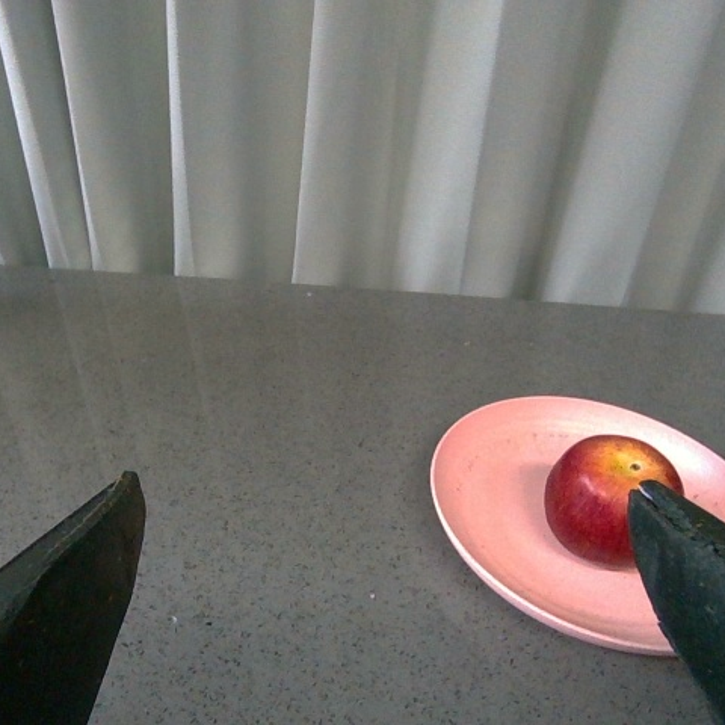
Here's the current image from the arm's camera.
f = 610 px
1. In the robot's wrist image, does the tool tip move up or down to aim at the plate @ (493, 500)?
down
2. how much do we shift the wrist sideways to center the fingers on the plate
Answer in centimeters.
right 11.1
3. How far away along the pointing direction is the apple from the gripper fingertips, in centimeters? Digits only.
19.5
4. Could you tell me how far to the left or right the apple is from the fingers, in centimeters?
right 15.4
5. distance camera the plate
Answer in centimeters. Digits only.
42.8
